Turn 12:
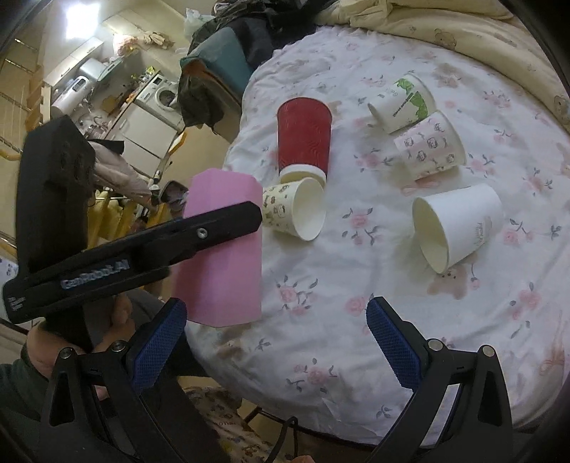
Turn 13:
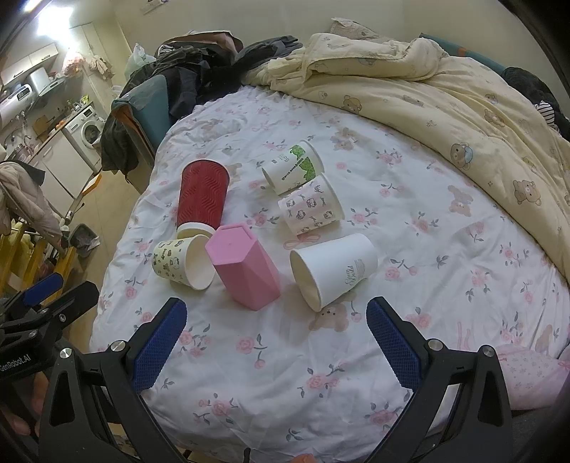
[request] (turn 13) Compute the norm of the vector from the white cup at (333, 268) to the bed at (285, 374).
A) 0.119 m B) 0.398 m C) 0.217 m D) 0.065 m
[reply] A) 0.119 m
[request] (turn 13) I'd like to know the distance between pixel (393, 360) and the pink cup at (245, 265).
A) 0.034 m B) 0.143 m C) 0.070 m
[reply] B) 0.143 m
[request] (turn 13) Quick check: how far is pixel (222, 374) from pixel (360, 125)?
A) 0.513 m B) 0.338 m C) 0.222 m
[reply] A) 0.513 m
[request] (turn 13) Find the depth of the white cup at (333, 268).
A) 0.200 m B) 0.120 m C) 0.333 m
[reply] A) 0.200 m
